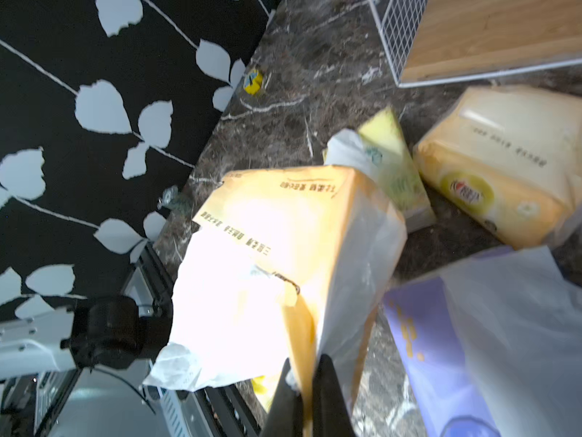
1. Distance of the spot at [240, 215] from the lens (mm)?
132 millimetres
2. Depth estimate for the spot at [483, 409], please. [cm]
13.2 centimetres
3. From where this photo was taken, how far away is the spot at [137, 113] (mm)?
579 millimetres
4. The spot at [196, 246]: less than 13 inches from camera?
yes
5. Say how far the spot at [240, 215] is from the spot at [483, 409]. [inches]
6.8 inches
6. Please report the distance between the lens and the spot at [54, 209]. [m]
0.544 metres
